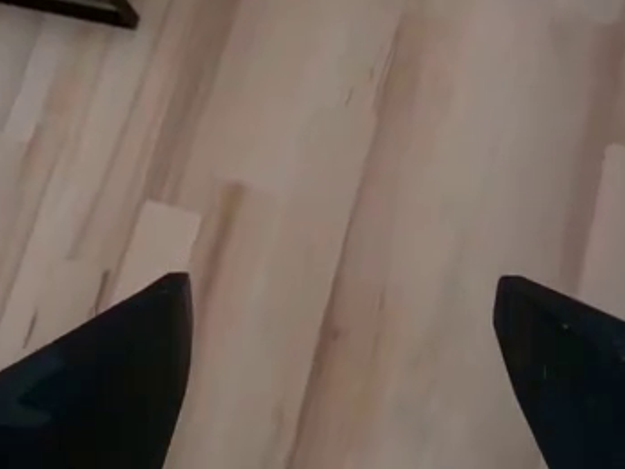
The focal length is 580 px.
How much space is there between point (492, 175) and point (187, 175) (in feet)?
0.644

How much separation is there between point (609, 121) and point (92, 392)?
370 mm

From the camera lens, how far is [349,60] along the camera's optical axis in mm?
383

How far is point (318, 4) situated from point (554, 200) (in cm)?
20.1

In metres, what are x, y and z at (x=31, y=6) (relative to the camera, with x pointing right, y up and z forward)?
(-0.207, 0.168, 0.413)

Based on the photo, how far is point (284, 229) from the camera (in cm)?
37.2

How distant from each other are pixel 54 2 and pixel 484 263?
348 mm

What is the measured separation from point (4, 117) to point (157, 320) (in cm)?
38.9

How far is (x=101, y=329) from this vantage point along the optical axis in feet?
0.259

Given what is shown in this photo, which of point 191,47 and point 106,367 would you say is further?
point 191,47

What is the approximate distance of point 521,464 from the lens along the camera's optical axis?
0.339 metres

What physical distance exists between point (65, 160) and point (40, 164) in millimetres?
19

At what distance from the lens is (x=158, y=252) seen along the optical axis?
0.379 metres

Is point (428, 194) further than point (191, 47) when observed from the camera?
No

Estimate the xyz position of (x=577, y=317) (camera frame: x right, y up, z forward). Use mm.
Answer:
(39, -12, 87)

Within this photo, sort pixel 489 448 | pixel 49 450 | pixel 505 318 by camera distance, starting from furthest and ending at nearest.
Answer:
pixel 489 448 → pixel 505 318 → pixel 49 450

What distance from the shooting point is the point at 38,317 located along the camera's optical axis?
0.382 meters

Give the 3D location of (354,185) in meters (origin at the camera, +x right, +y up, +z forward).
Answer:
(0.027, 0.031, 0.371)

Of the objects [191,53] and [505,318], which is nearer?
[505,318]

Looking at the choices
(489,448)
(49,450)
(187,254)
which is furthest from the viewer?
(187,254)

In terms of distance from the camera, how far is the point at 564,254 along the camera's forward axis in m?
0.352

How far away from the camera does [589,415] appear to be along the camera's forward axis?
8.1cm

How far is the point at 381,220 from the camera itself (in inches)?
14.44
